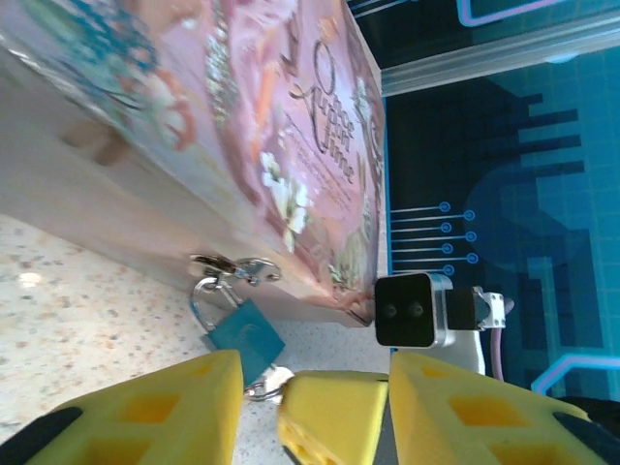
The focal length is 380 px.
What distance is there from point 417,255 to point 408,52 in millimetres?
361

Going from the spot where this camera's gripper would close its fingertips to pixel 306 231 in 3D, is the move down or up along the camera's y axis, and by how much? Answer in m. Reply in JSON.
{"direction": "up", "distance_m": 0.035}

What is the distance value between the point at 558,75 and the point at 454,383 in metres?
0.724

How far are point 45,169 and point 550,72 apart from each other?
0.748 meters

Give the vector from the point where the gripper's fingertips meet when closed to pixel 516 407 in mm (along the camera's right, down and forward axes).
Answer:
(35, -4, -28)

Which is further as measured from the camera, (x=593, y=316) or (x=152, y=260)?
(x=593, y=316)

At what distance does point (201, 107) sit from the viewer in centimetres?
10.1

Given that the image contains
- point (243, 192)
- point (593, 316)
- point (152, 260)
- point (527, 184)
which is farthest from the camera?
point (527, 184)

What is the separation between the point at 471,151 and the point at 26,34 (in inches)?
27.22

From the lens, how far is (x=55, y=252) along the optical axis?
14.6cm

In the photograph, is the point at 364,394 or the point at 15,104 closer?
the point at 15,104

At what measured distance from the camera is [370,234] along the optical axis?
23.6 cm

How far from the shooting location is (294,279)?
152 millimetres

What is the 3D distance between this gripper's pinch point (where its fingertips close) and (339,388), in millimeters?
57

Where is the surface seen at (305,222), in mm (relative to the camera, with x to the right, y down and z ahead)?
(-2, -4, 155)

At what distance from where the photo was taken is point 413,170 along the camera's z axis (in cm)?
69.9

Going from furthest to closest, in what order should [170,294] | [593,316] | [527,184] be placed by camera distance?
[527,184] → [593,316] → [170,294]

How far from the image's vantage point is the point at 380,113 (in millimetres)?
282

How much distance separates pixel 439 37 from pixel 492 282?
41.7 cm

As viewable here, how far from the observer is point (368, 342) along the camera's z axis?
0.497 m

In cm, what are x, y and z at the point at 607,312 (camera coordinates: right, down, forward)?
(43.3, 11.7, 54.3)

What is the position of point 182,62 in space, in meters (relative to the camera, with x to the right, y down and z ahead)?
(-0.032, -0.043, 0.095)

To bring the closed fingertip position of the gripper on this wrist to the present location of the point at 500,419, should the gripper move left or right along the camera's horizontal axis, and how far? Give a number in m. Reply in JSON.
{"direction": "right", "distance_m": 0.033}

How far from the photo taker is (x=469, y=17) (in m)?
0.583

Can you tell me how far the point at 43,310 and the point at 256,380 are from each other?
0.084 meters

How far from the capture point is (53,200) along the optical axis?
0.113 m

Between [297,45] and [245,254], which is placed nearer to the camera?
[245,254]
